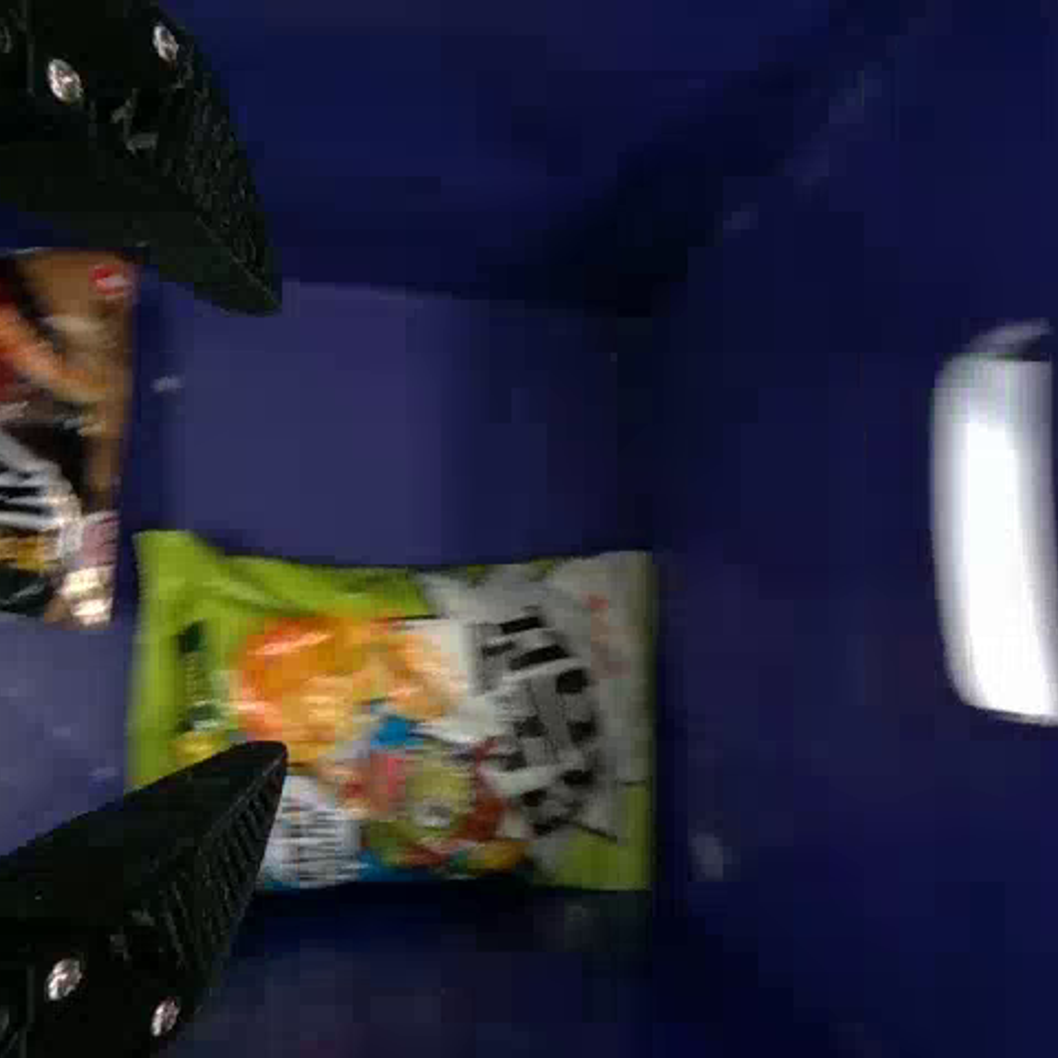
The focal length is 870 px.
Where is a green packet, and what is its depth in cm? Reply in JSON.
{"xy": [457, 710], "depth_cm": 38.2}
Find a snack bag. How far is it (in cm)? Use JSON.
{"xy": [23, 364], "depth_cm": 35.2}
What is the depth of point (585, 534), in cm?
43.4
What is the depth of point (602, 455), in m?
0.440
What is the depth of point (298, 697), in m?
0.365
